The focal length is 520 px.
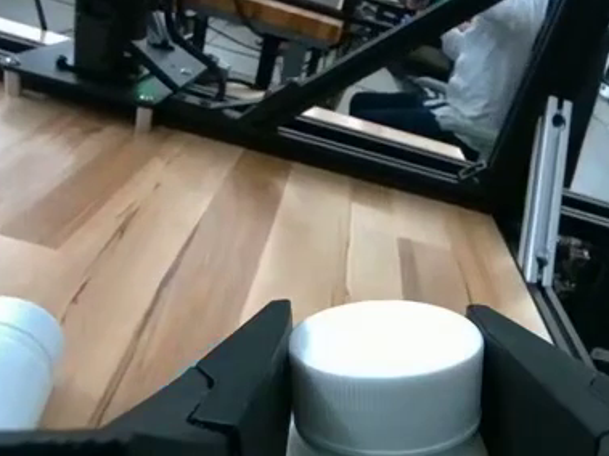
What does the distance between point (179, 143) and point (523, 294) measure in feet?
0.937

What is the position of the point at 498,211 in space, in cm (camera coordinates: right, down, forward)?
(17.0, -1.5, 44.5)

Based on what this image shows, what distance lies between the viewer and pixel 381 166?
0.450m

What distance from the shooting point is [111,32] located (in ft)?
1.417

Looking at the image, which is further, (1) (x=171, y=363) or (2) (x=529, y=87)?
(2) (x=529, y=87)

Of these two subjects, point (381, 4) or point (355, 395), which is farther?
point (381, 4)

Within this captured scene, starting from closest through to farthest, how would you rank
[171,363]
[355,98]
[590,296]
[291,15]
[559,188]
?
[171,363]
[559,188]
[590,296]
[291,15]
[355,98]

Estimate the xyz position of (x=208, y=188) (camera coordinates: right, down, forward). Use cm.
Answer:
(-6.7, -2.7, 37.2)

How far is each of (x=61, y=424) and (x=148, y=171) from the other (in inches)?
8.60

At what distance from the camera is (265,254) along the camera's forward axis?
31.5cm

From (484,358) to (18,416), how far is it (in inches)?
5.44

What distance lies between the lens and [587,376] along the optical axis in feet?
0.224

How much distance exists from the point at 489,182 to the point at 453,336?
38.0 cm

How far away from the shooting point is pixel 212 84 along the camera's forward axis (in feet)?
1.624

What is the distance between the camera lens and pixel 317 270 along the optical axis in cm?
31.2

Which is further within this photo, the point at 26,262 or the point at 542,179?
the point at 542,179

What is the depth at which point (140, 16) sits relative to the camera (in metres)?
0.439

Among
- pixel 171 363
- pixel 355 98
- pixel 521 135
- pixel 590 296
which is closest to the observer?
pixel 171 363

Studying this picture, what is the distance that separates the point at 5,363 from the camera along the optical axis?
0.161 meters

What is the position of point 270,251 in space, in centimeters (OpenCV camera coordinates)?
(-2.0, 1.4, 32.0)

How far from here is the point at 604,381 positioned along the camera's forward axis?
0.219 feet

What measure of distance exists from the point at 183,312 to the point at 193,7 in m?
1.324

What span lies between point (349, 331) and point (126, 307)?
7.00 inches
